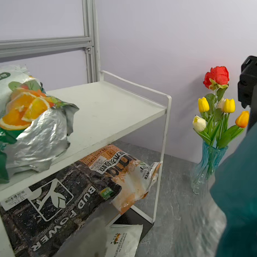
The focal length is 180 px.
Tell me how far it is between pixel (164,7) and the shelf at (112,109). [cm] 45.9
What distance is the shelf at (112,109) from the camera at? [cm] 36.3
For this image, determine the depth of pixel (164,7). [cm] 61.6
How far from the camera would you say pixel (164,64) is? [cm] 69.0
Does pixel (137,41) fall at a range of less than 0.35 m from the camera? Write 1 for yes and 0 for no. 0
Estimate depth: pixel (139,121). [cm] 32.7
